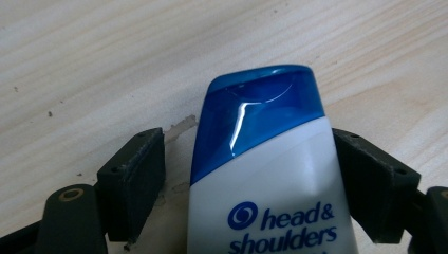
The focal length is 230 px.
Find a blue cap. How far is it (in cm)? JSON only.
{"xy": [259, 113], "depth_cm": 7.5}
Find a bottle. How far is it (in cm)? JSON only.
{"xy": [269, 175], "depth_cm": 7.1}
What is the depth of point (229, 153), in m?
0.07
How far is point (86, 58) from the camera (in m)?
0.12
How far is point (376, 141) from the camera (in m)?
0.11
